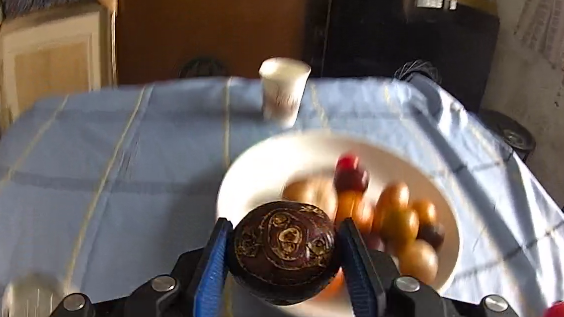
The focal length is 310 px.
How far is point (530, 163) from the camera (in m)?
1.22
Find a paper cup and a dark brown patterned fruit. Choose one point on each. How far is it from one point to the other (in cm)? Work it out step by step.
Paper cup: at (284, 78), depth ≈ 42.2 cm
Dark brown patterned fruit: at (284, 257), depth ≈ 10.1 cm
Gap across the image ≈ 13.9 cm
Depth gap = 42.2 - 10.1 = 32.1 cm
Distance = √(gap across the image² + depth gap²) = √(13.9² + 32.1²) = 35.0 cm
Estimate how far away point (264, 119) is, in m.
0.48
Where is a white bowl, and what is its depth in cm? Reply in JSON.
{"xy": [259, 174], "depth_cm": 34.2}
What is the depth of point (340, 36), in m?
1.17
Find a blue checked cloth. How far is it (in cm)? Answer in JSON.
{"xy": [96, 188], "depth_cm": 32.0}
